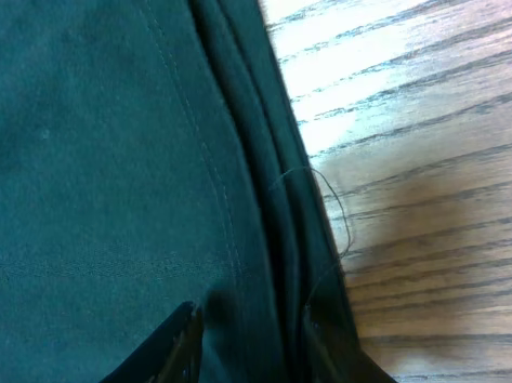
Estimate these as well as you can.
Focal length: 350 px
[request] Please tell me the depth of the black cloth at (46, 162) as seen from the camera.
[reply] Roughly 12.3 cm.
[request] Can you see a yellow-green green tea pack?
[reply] No.
